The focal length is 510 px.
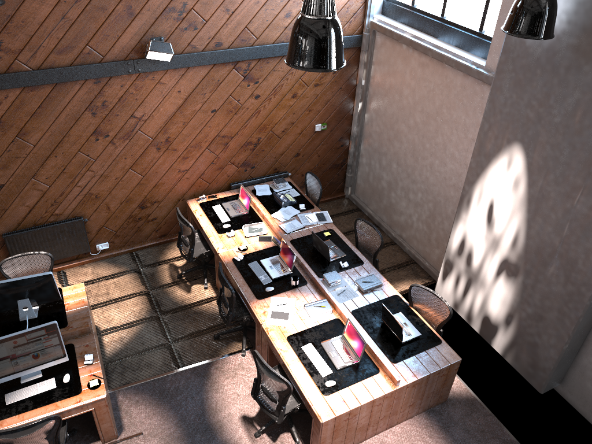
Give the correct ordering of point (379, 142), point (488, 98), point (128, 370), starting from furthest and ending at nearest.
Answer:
point (379, 142) → point (128, 370) → point (488, 98)

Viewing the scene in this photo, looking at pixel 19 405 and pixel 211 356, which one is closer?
pixel 19 405

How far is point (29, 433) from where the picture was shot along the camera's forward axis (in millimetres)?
4321

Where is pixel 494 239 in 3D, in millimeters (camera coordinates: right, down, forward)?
(2314, 206, 5991)

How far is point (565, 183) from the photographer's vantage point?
4.98m

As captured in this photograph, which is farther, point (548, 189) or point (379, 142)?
point (379, 142)

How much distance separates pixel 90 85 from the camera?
6279 millimetres

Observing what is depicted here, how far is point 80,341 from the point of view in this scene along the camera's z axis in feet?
17.9

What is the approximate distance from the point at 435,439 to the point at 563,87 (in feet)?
12.5

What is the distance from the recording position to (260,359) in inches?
197

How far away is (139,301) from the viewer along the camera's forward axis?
23.0ft

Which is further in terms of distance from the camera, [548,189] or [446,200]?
[446,200]

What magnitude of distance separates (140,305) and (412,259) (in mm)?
4096

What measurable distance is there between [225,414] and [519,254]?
12.2 ft

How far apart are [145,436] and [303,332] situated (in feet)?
6.50

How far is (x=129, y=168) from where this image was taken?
23.5 ft

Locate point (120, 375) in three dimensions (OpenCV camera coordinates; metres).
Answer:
(-2.06, 1.80, 6.01)

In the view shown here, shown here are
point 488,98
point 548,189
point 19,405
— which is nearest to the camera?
point 19,405

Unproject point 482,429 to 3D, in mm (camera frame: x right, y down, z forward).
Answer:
(2050, 2285, 5636)

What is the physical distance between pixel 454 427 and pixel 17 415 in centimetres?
443

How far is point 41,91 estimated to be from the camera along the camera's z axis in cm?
606

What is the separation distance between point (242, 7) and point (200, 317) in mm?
4088

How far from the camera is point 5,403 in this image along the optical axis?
4814 millimetres
